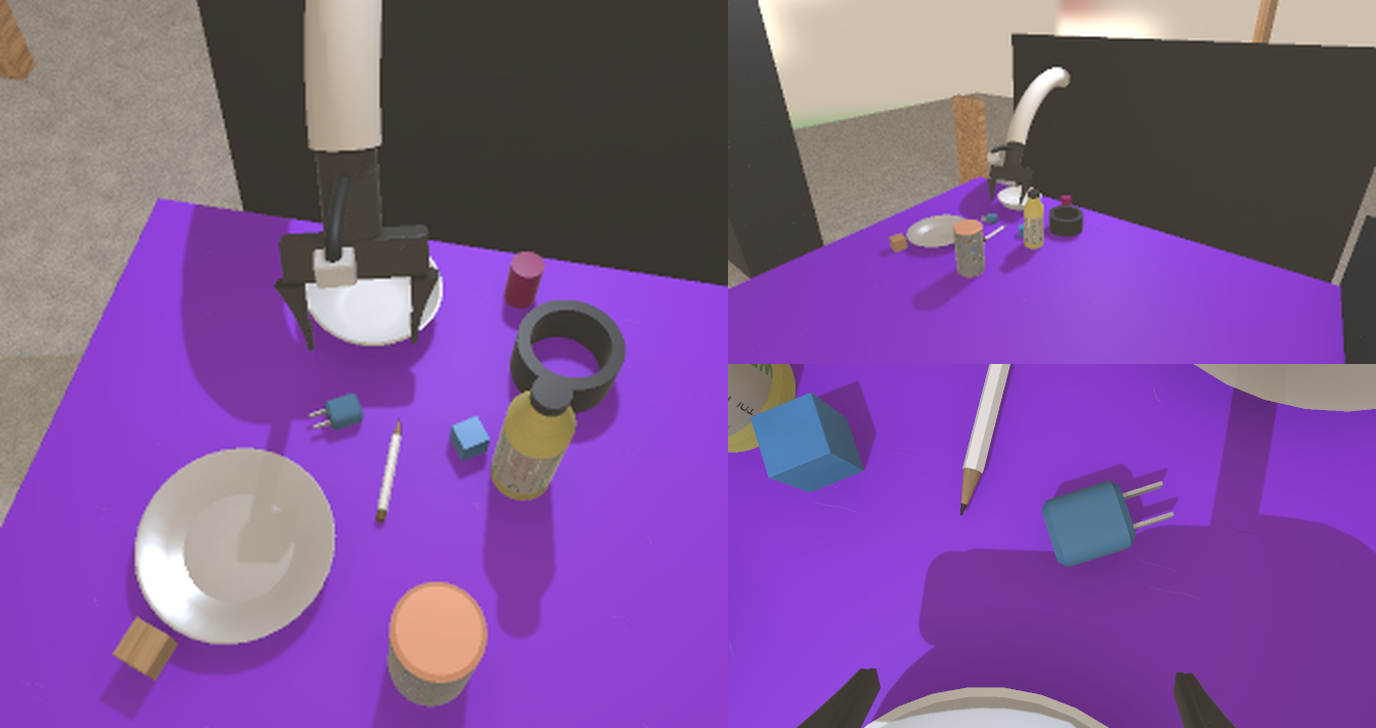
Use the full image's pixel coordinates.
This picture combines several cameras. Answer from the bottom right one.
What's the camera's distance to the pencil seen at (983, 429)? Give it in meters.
0.181
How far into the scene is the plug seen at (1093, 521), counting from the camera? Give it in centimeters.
15.9
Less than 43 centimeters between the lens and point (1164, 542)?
Yes
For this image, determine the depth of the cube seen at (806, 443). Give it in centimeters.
16.6
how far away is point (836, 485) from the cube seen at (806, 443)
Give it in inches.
1.1
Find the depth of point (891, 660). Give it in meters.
0.182
